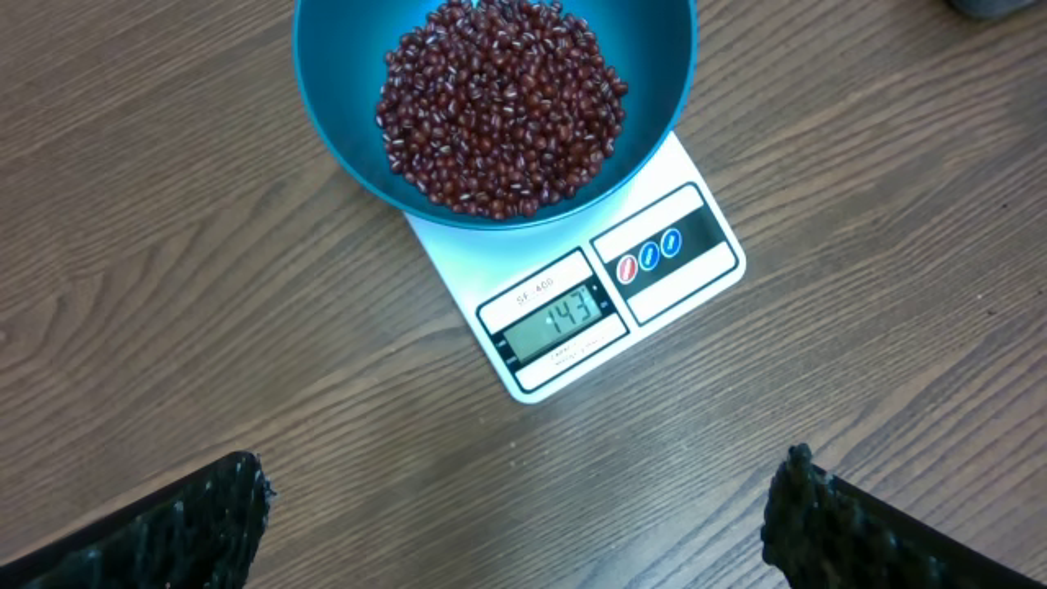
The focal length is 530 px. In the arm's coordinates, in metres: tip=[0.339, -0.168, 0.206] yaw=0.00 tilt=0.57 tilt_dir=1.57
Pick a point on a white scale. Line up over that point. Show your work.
White scale: at (573, 285)
Spot straight below the gripper: (523, 399)
Gap right in the image ≈ 0.027 m
Gap up in the image ≈ 0.062 m
Image right, in the arm's axes = (cos(yaw), sin(yaw)) = (cos(0.00), sin(0.00)) = (1.000, 0.000)
Image up, in the arm's axes = (-sin(yaw), cos(yaw)) = (0.000, 1.000)
Move = gap right * image right + gap up * image up = 0.027 * (1.000, 0.000) + 0.062 * (0.000, 1.000) = (0.027, 0.062) m
Goal = tip + move = (0.339, -0.168) + (0.027, 0.062) = (0.366, -0.106) m
Distance to move = sqrt(0.027^2 + 0.062^2) = 0.068 m
Lined up before moving (within 0.02 m)? 0.068 >= 0.02, so no
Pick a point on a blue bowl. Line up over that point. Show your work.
Blue bowl: at (347, 31)
Spot straight below the gripper: (523, 399)
Gap right in the image ≈ -0.083 m
Gap up in the image ≈ 0.173 m
Image right, in the arm's axes = (cos(yaw), sin(yaw)) = (cos(0.00), sin(0.00)) = (1.000, 0.000)
Image up, in the arm's axes = (-sin(yaw), cos(yaw)) = (0.000, 1.000)
Move = gap right * image right + gap up * image up = -0.083 * (1.000, 0.000) + 0.173 * (0.000, 1.000) = (-0.083, 0.173) m
Goal = tip + move = (0.339, -0.168) + (-0.083, 0.173) = (0.256, 0.005) m
Distance to move = sqrt((-0.083)^2 + 0.173^2) = 0.192 m
Lined up before moving (within 0.02 m)? 0.192 >= 0.02, so no
